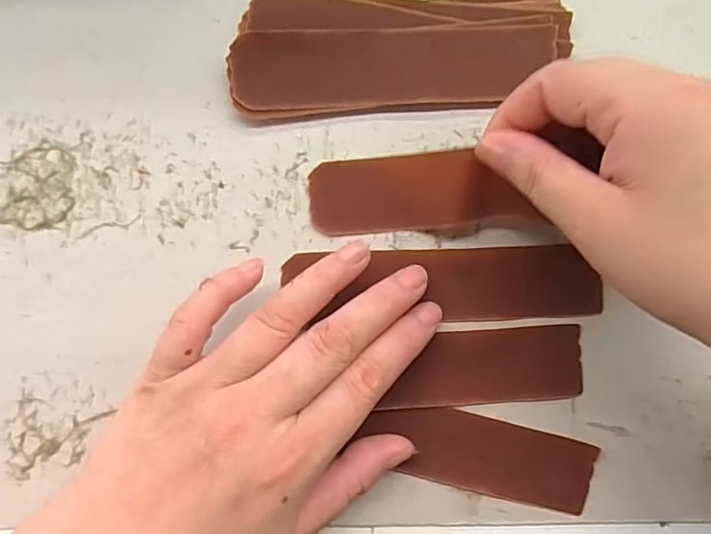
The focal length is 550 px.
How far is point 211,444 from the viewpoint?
18.9cm

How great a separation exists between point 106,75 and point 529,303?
0.686 feet

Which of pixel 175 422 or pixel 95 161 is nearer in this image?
pixel 175 422

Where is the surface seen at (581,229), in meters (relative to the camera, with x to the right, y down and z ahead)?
(0.076, -0.013, 0.184)

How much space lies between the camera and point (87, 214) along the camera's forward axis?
23.4 cm

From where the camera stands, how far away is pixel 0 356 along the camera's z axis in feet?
0.750

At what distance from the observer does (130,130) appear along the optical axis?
0.236 metres

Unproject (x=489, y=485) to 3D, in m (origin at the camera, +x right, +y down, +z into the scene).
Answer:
(0.058, 0.095, 0.237)

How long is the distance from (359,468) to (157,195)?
0.465 ft

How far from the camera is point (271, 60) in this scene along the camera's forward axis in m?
0.231

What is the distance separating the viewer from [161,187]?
23.5cm

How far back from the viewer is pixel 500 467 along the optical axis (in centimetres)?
23.9

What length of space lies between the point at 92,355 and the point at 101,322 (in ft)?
0.047

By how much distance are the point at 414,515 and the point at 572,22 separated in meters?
0.227

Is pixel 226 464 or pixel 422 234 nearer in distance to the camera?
pixel 226 464

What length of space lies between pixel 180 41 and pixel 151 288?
108mm

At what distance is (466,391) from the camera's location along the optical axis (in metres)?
0.238

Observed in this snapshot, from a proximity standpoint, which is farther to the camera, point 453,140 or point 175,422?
point 453,140

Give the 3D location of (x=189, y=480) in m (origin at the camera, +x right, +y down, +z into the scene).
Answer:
(-0.057, 0.074, 0.189)

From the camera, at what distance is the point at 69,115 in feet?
0.768

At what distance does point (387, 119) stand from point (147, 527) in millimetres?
184
